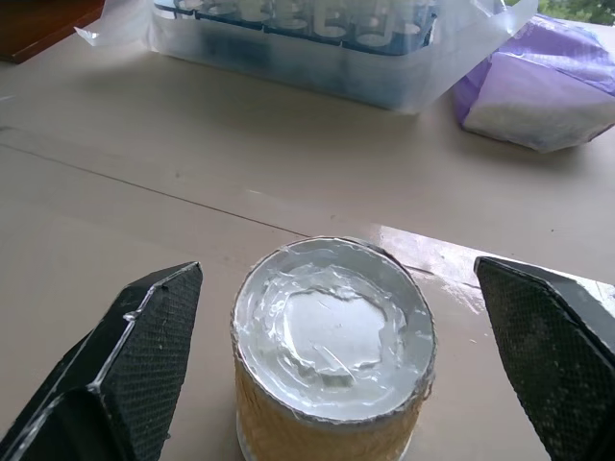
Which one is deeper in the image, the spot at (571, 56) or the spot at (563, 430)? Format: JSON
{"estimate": "spot at (571, 56)"}

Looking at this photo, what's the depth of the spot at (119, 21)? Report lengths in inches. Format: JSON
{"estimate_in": 12.3}

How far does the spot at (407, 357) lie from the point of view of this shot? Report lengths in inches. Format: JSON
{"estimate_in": 3.9}

